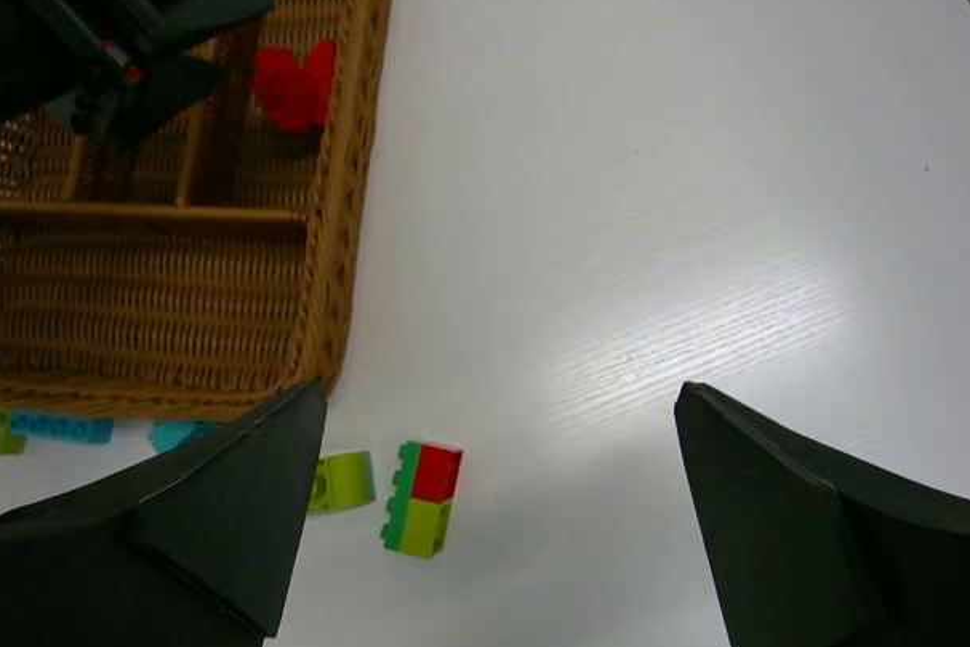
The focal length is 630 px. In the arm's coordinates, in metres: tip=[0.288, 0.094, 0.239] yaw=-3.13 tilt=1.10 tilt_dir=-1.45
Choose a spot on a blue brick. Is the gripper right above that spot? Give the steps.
Blue brick: pixel (55, 428)
Spot straight below the gripper: (585, 434)
Error right in the image ≈ -0.357 m
Error up in the image ≈ 0.005 m
Image right, in the arm's axes = (cos(yaw), sin(yaw)) = (cos(-3.13), sin(-3.13)) = (-1.000, -0.012)
Image up, in the arm's axes = (-sin(yaw), cos(yaw)) = (0.012, -1.000)
Move = error right × image right + error up × image up = -0.357 × (-1.000, -0.012) + 0.005 × (0.012, -1.000) = (0.357, -0.001) m
New position = tip + move = (0.288, 0.094) + (0.357, -0.001) = (0.645, 0.093) m
Distance to move = √(0.357² + (-0.001)²) = 0.357 m
Lined up (within 0.02 m)? 0.357 ≥ 0.02, so no
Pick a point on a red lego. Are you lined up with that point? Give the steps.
Red lego: pixel (439, 460)
Spot straight below the gripper: (585, 434)
Error right in the image ≈ -0.083 m
Error up in the image ≈ -0.016 m
Image right, in the arm's axes = (cos(yaw), sin(yaw)) = (cos(-3.13), sin(-3.13)) = (-1.000, -0.012)
Image up, in the arm's axes = (-sin(yaw), cos(yaw)) = (0.012, -1.000)
Move = error right × image right + error up × image up = -0.083 × (-1.000, -0.012) + (-0.016) × (0.012, -1.000) = (0.083, 0.017) m
New position = tip + move = (0.288, 0.094) + (0.083, 0.017) = (0.371, 0.111) m
Distance to move = √(0.083² + 0.017²) = 0.085 m
Lined up (within 0.02 m)? 0.085 ≥ 0.02, so no
